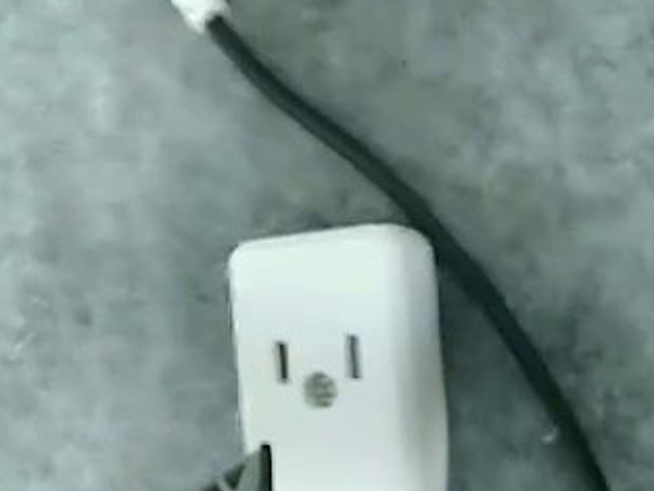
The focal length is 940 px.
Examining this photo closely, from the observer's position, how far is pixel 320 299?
0.480 ft

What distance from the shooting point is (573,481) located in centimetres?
15.3

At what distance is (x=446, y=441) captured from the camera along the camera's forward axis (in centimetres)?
15.4

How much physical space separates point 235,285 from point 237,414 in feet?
0.110

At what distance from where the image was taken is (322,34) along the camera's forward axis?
0.167 metres

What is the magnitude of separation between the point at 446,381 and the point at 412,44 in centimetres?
5.7

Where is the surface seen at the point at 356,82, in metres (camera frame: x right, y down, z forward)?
(0.005, -0.028, 0.165)

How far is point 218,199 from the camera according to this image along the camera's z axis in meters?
0.175

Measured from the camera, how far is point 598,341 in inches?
5.94

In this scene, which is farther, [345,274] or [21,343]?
[21,343]

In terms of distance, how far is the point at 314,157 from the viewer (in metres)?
0.168

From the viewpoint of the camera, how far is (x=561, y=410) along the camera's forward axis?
151mm

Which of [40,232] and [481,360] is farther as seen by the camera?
[40,232]

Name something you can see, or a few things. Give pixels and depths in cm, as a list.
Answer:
- white socket (337, 387): 14.6 cm

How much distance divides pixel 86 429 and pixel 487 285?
0.087 meters

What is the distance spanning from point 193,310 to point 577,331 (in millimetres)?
71

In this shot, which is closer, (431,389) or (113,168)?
(431,389)

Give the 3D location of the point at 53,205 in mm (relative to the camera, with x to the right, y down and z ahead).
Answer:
(-54, -8, 189)
